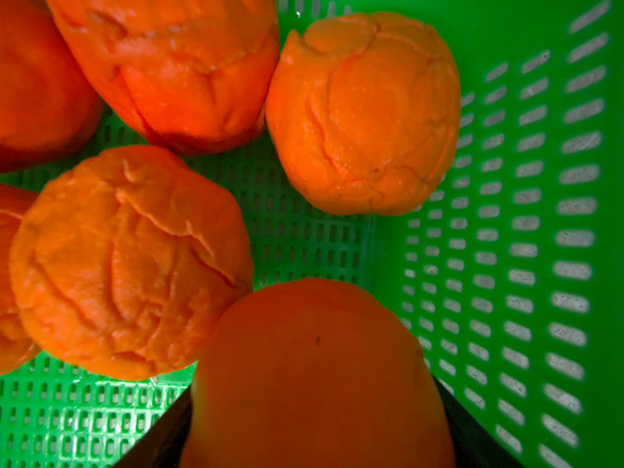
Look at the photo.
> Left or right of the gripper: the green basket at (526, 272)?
I'd say right.
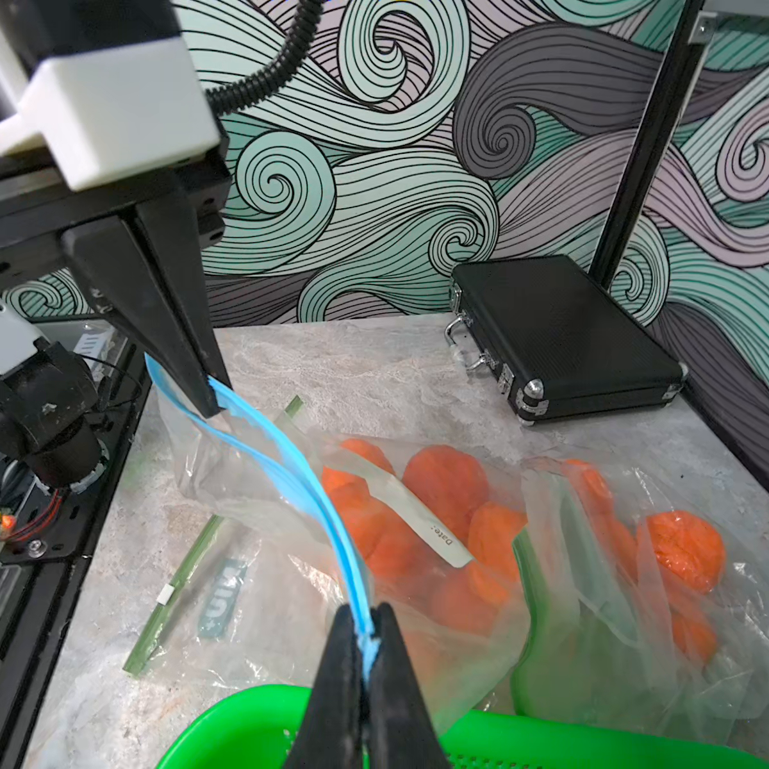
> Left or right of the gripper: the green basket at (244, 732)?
I'd say left.
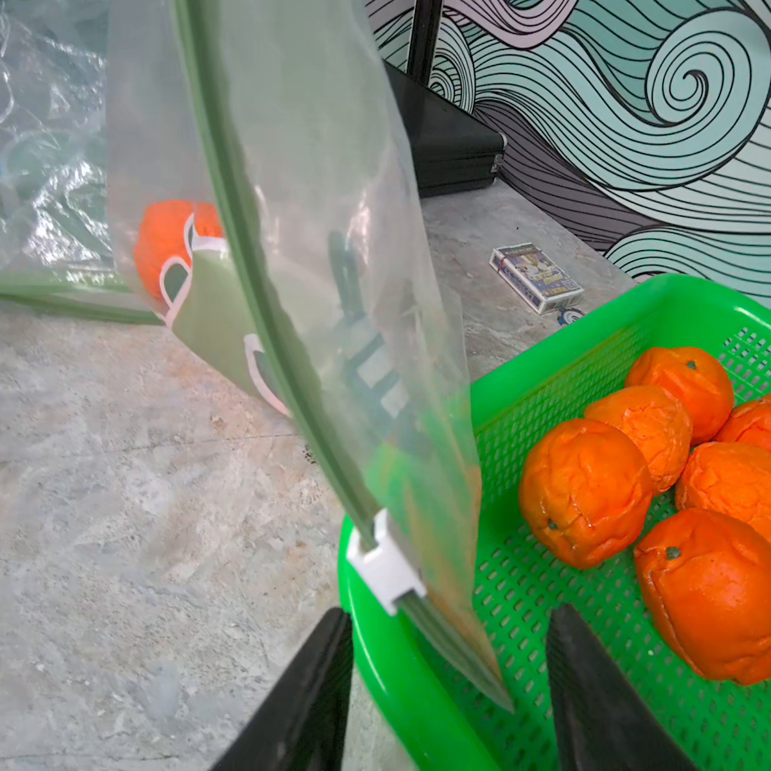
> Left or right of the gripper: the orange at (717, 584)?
I'd say right.
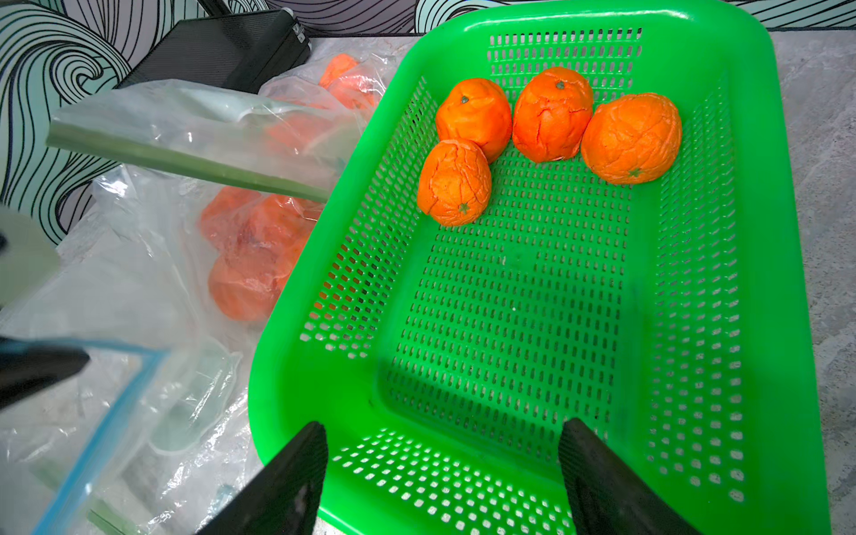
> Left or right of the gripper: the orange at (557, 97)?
I'd say right.
